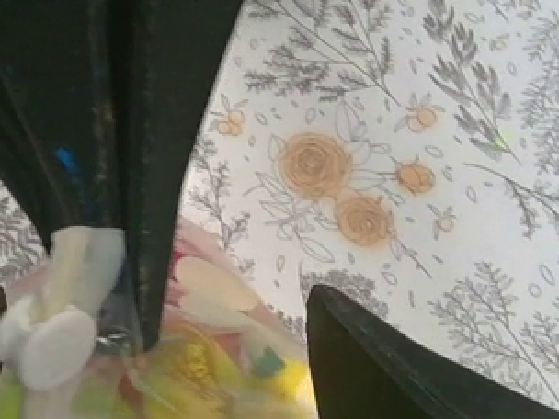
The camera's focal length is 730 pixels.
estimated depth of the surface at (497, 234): 40.7 centimetres
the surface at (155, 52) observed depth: 10.2 centimetres
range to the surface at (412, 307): 38.7 centimetres
